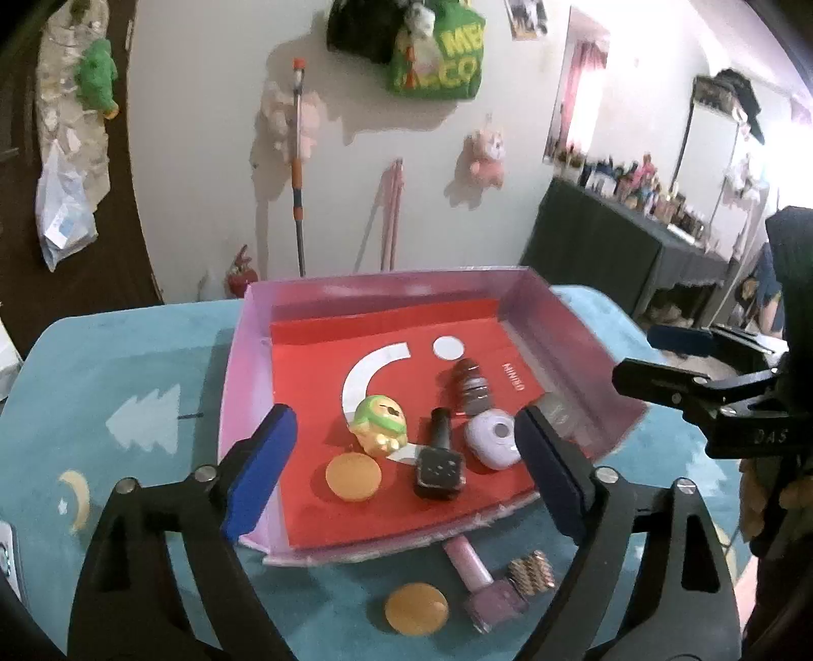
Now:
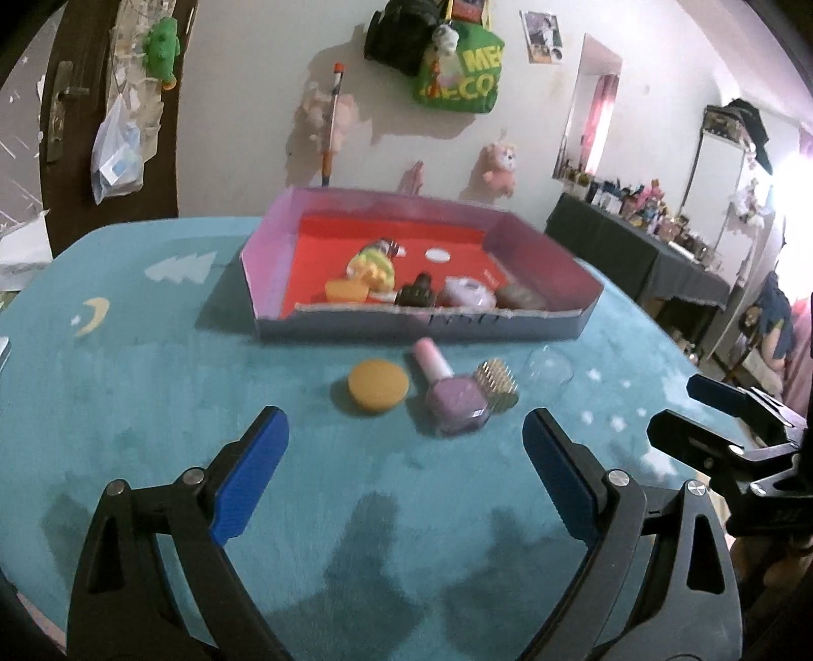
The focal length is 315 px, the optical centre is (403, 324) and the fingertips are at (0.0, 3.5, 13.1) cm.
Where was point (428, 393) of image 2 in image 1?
[466, 604]
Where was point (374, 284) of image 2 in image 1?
[385, 453]
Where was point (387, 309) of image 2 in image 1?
[414, 543]
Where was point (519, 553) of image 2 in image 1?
out of view
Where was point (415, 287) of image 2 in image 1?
[435, 451]
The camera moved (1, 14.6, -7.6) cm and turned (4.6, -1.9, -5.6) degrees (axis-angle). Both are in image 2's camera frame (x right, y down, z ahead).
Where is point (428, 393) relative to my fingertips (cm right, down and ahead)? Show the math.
In image 1: (466, 604)
Lens distortion: too large to triangulate
Depth ~ 19.3 cm
Right of the camera = (x - centre x) * depth / focal length = (428 - 403) * 19.3 / 315 = 1.5 cm
Down from the camera = (y - centre y) * depth / focal length = (393 - 324) * 19.3 / 315 = 4.2 cm
From the fingertips = (right, down, depth) - fingertips = (1.5, 4.2, 19.3) - (0.0, 3.5, 13.1) = (1.5, 0.7, 6.2) cm
Between the fingers? no
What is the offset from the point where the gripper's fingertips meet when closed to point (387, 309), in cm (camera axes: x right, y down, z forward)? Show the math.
In image 1: (414, 543)
Lens distortion: too large to triangulate
Depth ~ 21.3 cm
Right of the camera = (x - centre x) * depth / focal length = (387 - 403) * 21.3 / 315 = -1.1 cm
Down from the camera = (y - centre y) * depth / focal length = (309 - 324) * 21.3 / 315 = -1.0 cm
From the fingertips = (right, down, depth) - fingertips = (-1.1, -1.0, 21.3) - (0.0, 3.5, 13.1) = (-1.1, -4.5, 8.2) cm
Between the fingers? no
